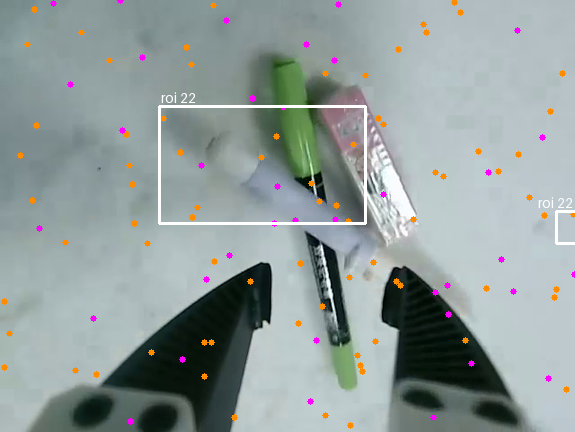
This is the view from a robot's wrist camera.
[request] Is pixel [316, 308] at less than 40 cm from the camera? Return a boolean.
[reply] true
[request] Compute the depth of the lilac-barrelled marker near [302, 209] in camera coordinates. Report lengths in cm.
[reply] 15.4
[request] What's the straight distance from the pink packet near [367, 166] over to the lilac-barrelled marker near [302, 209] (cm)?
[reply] 3.0
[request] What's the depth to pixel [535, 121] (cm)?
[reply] 17.3
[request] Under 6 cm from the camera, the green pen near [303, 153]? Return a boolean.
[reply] false
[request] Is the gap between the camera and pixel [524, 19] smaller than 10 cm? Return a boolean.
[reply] false
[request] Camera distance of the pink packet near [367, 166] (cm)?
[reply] 15.7
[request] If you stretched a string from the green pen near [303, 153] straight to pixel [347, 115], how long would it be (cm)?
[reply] 2.1
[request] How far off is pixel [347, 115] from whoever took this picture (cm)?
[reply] 15.0
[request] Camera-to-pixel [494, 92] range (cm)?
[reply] 16.6
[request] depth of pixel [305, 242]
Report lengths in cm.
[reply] 17.2
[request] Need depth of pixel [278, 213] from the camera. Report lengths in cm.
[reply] 16.6
